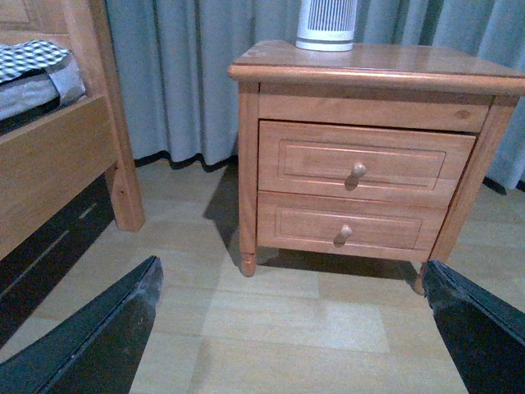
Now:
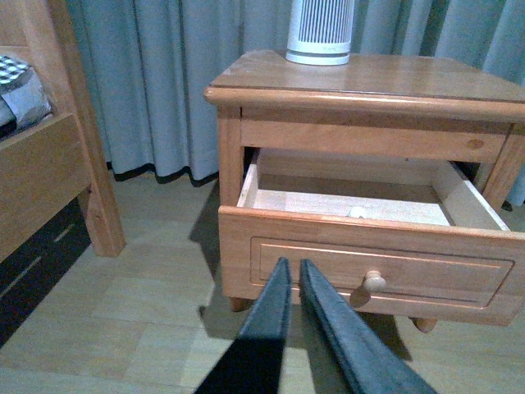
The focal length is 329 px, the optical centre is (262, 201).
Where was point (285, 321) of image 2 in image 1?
on the gripper
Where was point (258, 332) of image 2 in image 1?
on the gripper
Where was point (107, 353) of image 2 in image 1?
hidden
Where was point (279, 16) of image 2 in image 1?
[286, 12]
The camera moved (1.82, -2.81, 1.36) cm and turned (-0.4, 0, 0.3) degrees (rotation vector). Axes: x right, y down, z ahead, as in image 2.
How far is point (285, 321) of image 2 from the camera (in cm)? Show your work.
In image 1: it moves with the camera, so can't triangulate
Depth ≈ 7.0 cm
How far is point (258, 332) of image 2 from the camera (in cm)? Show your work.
In image 1: it moves with the camera, so can't triangulate
Depth ≈ 6.8 cm
